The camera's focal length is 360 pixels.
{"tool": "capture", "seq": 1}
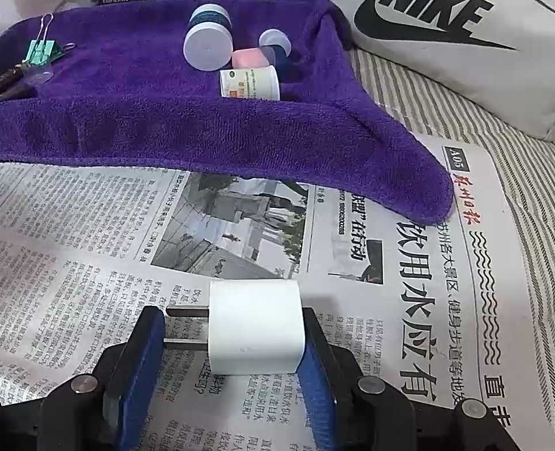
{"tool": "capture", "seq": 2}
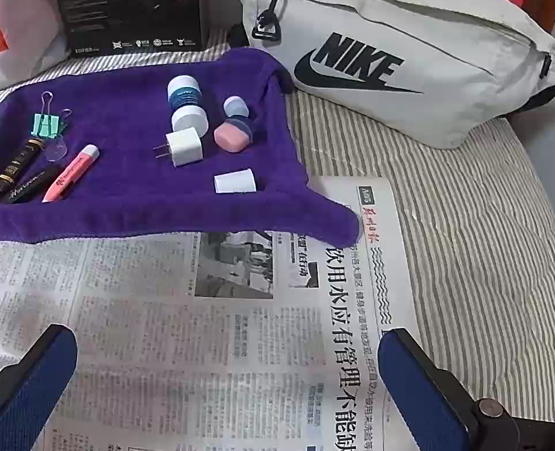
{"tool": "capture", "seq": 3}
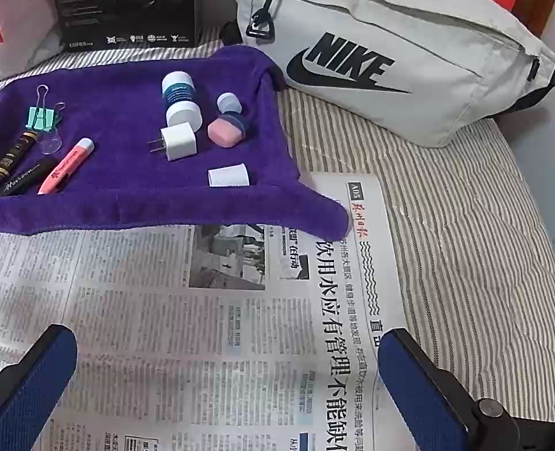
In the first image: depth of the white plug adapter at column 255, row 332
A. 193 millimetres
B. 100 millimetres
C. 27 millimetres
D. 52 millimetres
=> B
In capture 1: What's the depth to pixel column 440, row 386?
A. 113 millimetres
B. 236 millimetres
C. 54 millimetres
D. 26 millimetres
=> A
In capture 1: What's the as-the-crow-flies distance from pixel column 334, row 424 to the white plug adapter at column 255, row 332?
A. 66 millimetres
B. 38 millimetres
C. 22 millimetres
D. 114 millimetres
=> B
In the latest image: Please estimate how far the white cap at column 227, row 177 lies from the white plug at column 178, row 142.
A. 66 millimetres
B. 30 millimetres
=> A
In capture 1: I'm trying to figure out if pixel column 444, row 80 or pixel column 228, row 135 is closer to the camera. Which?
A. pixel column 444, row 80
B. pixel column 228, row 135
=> B
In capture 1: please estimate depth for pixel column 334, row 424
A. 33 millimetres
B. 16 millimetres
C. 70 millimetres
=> C
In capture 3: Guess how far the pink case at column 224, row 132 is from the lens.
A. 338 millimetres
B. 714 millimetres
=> A
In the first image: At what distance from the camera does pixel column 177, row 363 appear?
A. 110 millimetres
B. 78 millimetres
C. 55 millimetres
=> A
